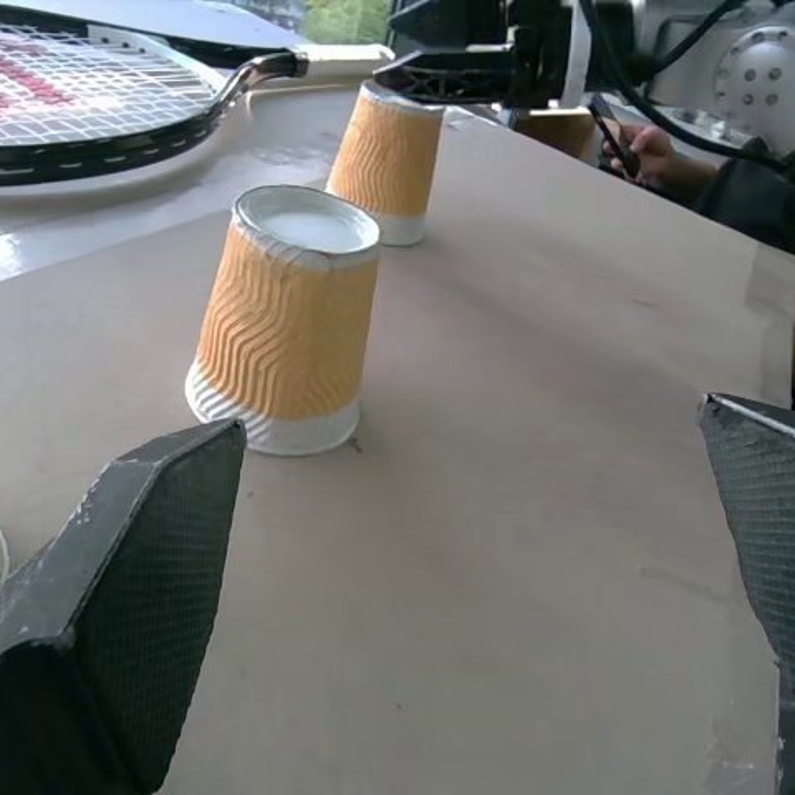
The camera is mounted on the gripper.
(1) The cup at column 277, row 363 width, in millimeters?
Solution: ~57 mm
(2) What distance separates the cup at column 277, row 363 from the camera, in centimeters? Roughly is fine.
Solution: ~23 cm
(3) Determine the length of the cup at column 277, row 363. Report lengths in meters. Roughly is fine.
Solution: ~0.10 m
